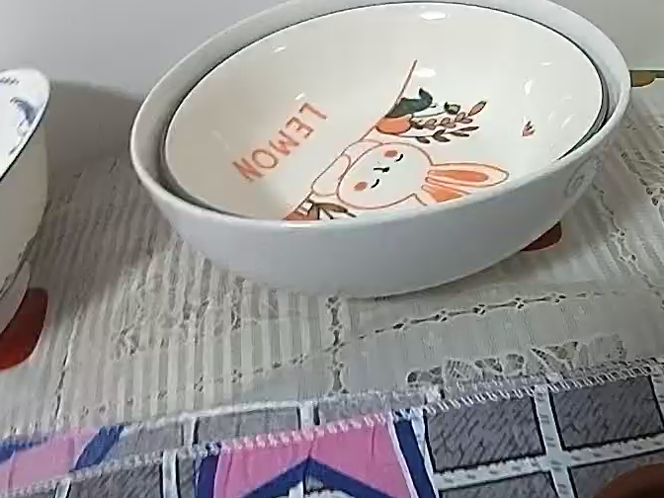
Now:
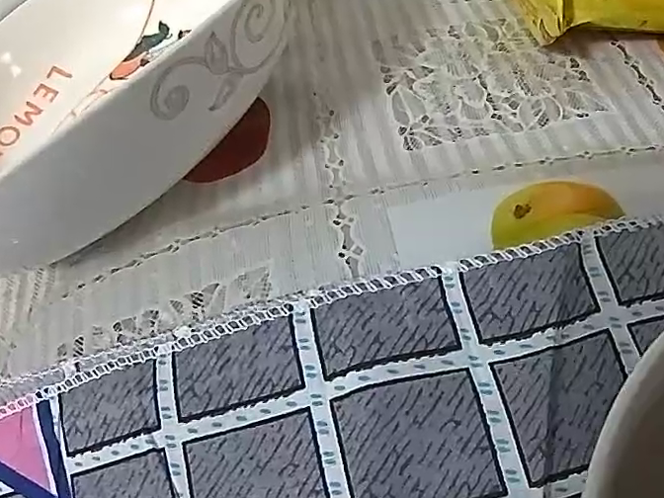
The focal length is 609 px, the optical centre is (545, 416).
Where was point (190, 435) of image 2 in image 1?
[574, 461]
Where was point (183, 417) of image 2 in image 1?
[566, 446]
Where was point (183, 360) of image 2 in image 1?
[560, 400]
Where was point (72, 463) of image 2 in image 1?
[441, 480]
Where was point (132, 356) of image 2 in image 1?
[508, 391]
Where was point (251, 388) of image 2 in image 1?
[623, 429]
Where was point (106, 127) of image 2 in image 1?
[533, 193]
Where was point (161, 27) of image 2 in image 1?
[422, 94]
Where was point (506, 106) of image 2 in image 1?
out of view
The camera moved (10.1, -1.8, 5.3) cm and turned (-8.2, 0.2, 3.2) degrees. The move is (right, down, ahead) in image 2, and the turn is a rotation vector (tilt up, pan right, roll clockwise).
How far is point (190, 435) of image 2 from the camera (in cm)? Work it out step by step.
Match in image 1: (574, 461)
Lens distortion: too large to triangulate
Estimated depth ≈ 14.0 cm
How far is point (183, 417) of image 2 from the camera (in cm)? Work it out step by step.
Match in image 1: (566, 446)
Lens distortion: too large to triangulate
Estimated depth ≈ 14.0 cm
